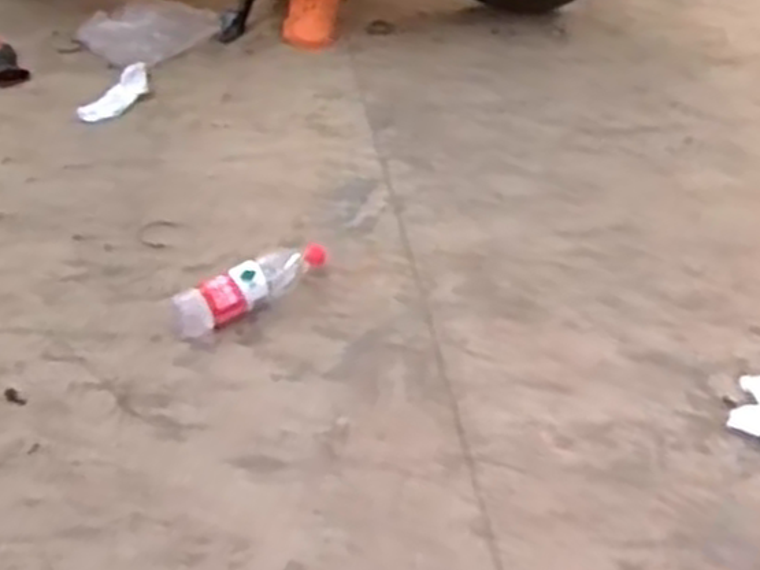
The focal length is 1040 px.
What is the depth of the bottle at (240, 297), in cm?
132.8
